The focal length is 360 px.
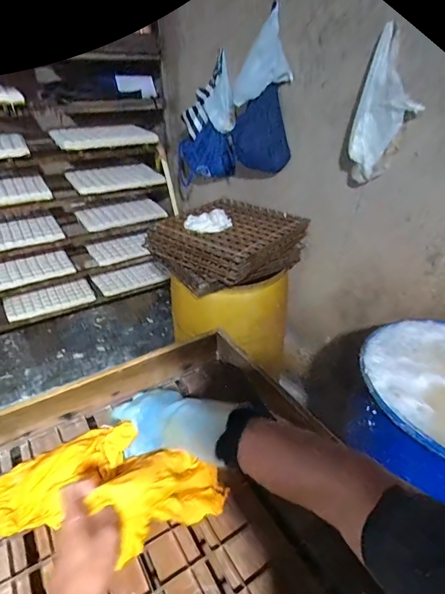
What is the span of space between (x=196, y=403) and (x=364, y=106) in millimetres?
1057

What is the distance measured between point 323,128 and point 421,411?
3.321 feet

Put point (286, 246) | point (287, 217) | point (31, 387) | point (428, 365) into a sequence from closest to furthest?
point (428, 365)
point (286, 246)
point (287, 217)
point (31, 387)

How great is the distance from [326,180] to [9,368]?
2133 millimetres

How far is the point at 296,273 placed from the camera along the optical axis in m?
1.79

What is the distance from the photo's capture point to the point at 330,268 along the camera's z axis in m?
1.58

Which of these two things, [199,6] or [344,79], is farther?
[199,6]

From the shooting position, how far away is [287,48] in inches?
53.38

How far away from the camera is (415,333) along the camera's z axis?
1.09 meters

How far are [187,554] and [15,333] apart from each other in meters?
2.39

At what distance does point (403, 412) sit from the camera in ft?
2.85

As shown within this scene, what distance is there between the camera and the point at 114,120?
6.820ft

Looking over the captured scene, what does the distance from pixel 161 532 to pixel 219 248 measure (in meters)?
1.00

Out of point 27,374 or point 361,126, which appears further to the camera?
point 27,374

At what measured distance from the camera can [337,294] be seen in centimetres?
166.4

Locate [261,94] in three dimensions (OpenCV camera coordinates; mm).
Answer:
(149, -778, 1405)

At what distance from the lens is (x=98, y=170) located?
2131mm

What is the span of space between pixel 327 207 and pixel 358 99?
40.5 cm

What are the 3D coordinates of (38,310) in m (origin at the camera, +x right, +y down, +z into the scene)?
(-1.155, 0.086, 2.290)

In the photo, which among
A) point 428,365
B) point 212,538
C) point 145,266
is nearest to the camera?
point 212,538

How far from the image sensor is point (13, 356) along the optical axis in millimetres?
2331

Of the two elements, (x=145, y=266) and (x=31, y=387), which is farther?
(x=145, y=266)

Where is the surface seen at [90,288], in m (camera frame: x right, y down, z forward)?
(-0.874, -0.057, 2.407)
